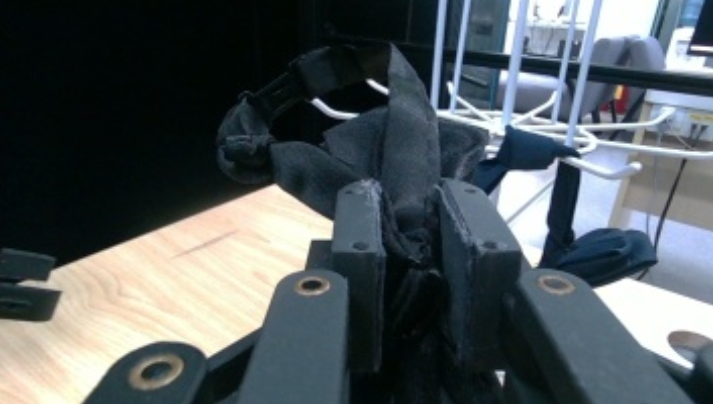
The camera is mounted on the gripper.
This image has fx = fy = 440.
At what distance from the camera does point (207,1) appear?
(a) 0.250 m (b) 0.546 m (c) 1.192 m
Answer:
(c)
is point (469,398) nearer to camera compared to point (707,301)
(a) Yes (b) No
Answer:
(a)
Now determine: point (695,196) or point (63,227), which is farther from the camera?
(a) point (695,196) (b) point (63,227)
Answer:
(a)
